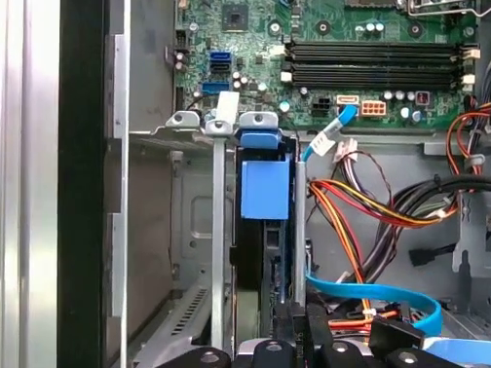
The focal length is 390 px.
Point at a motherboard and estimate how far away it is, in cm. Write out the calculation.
Location: (293, 21)
Edge pixels: (176, 32), (475, 32)
Apparent span = 475 − 176 = 299 px
Physical span ≈ 24.0 cm
Distance = focal length × physical span / apparent span = 390 × 24.0 / 299 = 31.3 cm
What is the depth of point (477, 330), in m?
0.279
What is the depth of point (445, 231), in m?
0.325
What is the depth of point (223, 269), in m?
0.177
